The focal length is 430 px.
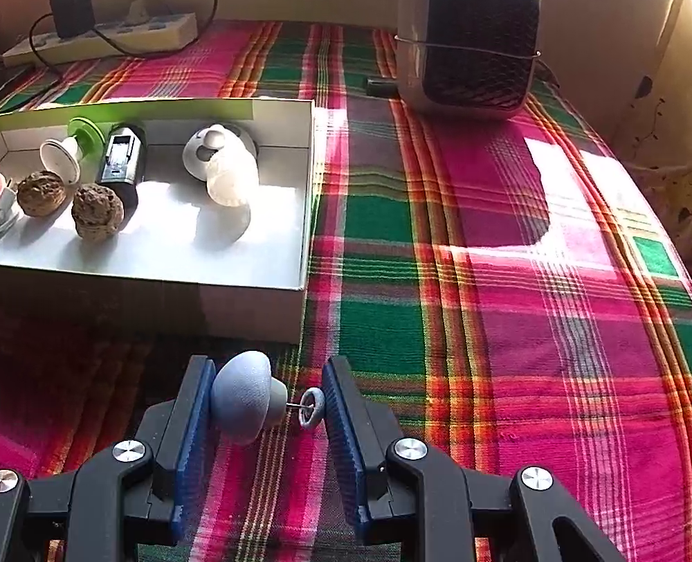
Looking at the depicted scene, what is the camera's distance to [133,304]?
0.152 metres

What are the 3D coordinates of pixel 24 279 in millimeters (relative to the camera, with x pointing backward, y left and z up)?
(-140, 132, -1)

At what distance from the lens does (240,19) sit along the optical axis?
0.473 metres

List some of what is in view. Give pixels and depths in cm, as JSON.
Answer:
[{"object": "blue-grey knob", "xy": [243, 396], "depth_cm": 10.1}]

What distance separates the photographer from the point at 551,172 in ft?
0.961

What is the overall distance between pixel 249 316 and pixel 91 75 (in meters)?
0.358

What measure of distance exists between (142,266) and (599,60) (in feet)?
2.141

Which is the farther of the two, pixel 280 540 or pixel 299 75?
pixel 299 75

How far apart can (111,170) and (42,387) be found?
0.126 metres

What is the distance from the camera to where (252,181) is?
0.217 meters

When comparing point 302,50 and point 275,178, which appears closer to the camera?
point 275,178

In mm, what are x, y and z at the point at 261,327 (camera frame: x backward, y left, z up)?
(-164, 33, -18)

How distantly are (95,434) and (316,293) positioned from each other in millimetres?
114

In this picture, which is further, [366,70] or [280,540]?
[366,70]

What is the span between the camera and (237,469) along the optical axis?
0.450 ft

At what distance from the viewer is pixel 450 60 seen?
0.911ft

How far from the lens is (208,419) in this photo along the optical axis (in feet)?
0.336

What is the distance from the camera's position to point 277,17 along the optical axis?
475 millimetres
